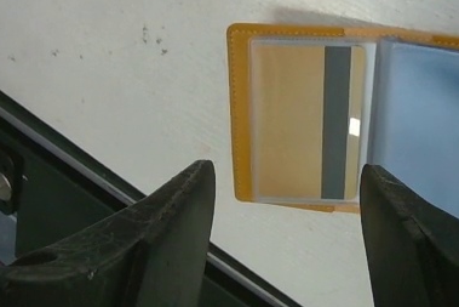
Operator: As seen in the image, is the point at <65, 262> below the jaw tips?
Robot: yes
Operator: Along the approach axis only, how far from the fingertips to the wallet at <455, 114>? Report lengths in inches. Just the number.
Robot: 2.2
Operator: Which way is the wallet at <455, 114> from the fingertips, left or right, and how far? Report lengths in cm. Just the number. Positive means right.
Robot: 7.5
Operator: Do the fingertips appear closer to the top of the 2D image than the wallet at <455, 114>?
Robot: no
